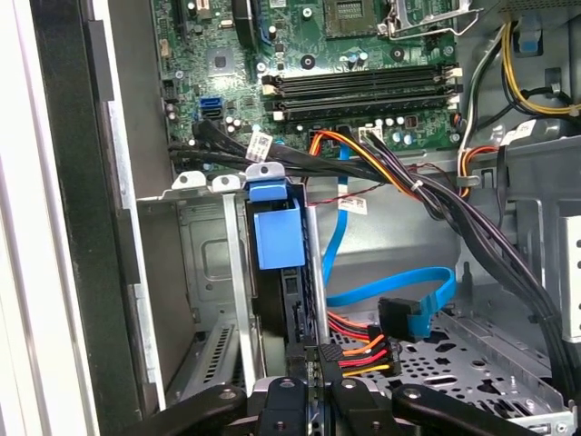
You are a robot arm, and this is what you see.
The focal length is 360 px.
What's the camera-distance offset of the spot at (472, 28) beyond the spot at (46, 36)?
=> 15 centimeters.
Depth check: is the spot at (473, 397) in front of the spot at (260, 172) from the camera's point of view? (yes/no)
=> No.
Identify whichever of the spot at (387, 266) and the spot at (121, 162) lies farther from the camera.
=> The spot at (387, 266).
